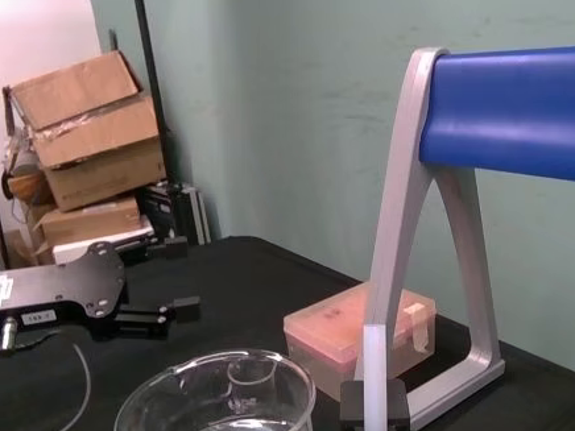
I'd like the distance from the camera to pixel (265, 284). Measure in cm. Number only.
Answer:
68.6
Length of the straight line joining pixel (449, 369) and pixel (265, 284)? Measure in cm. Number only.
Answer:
31.1
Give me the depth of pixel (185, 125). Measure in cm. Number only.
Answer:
182.1
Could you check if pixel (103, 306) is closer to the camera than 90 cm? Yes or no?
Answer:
Yes
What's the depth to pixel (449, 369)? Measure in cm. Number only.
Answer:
42.5
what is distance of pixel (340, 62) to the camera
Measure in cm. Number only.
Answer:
101.2
